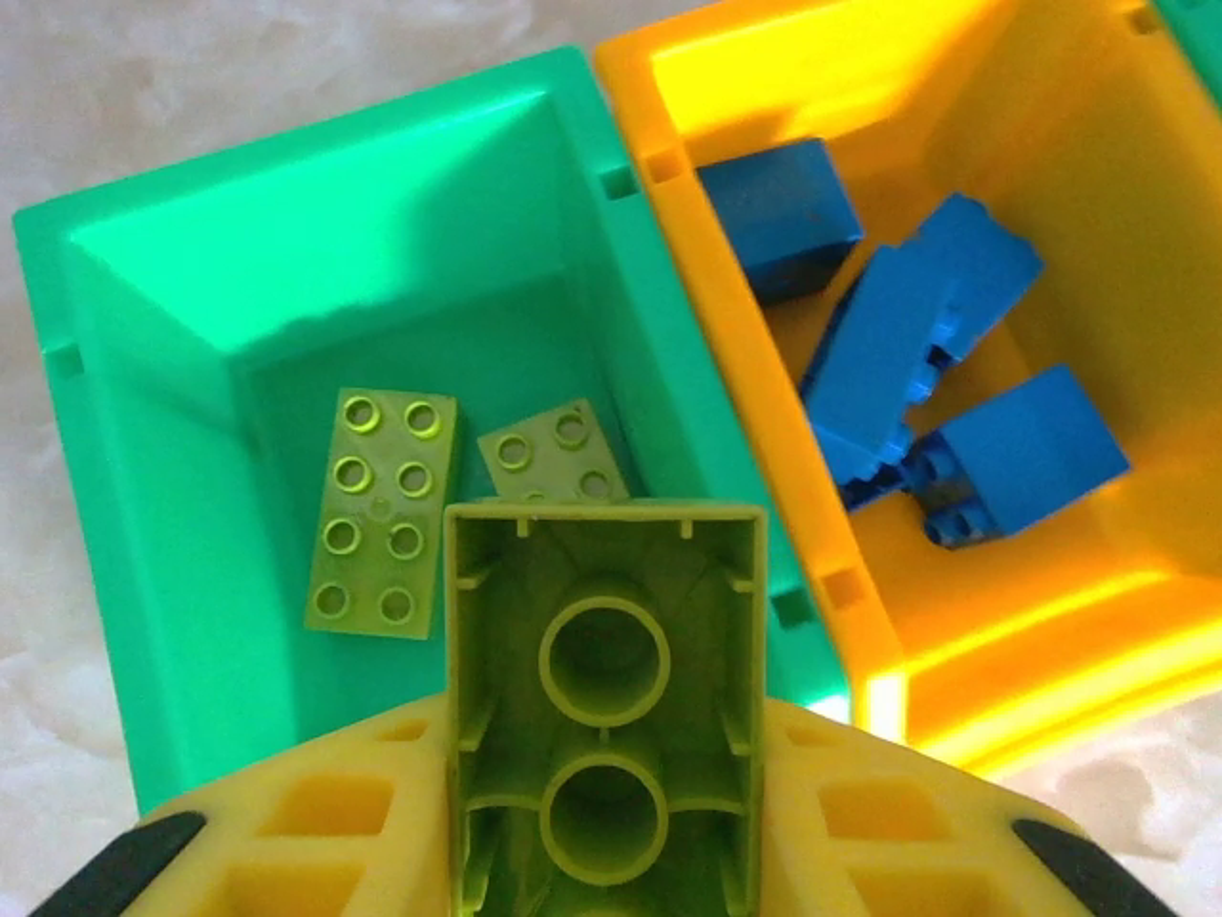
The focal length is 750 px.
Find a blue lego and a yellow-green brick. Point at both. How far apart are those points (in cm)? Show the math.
Blue lego: pixel (791, 224), depth: about 19.7 cm
Yellow-green brick: pixel (375, 574), depth: about 18.8 cm
Offset across the image: about 14.0 cm
Depth offset = 19.7 - 18.8 = 0.9 cm
Total distance = sqrt(offset across the image^2 + depth offset^2) = sqrt(14.0^2 + 0.9^2) = 14.0 cm
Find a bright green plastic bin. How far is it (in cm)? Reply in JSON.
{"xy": [447, 239], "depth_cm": 19.0}
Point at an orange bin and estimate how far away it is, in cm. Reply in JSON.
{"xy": [1062, 113], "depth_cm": 18.1}
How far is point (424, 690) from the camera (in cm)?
20.2
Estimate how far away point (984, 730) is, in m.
0.16
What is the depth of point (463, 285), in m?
0.21
